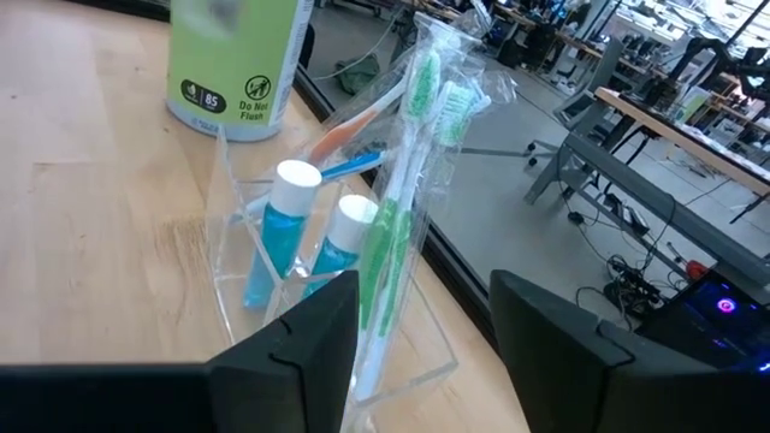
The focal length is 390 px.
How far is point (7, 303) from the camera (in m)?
0.185
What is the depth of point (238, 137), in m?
0.356
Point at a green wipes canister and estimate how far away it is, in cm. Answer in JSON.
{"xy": [236, 36], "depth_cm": 29.9}
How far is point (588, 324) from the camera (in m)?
0.073
